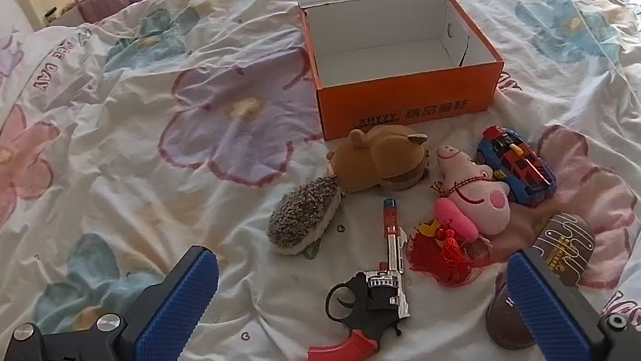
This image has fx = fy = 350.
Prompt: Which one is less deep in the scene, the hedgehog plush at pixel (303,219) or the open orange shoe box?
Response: hedgehog plush

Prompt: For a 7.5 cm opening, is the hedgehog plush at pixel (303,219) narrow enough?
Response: yes

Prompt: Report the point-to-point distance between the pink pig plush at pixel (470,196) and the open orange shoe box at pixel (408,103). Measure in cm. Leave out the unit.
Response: 13.0

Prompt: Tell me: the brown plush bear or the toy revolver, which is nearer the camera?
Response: toy revolver

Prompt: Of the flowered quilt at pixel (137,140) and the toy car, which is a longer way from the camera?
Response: flowered quilt

